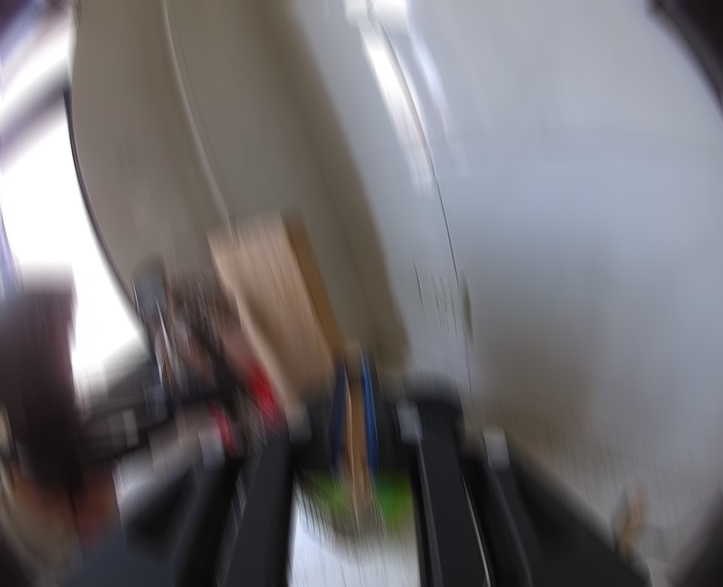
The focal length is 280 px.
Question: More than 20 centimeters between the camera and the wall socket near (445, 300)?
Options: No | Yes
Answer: Yes

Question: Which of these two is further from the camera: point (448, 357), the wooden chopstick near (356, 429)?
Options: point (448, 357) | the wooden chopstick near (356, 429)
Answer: point (448, 357)

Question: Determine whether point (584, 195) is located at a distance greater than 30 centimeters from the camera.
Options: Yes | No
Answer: No

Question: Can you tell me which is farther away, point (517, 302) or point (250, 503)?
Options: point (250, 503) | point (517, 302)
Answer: point (517, 302)

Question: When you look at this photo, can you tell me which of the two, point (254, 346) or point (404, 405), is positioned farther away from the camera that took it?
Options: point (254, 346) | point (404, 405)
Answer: point (254, 346)

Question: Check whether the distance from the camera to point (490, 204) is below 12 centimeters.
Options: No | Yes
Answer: No

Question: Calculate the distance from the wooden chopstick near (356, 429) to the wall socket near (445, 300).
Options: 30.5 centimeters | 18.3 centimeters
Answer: 30.5 centimeters

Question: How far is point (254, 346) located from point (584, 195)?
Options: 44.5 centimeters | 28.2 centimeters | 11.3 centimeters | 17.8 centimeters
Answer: 44.5 centimeters

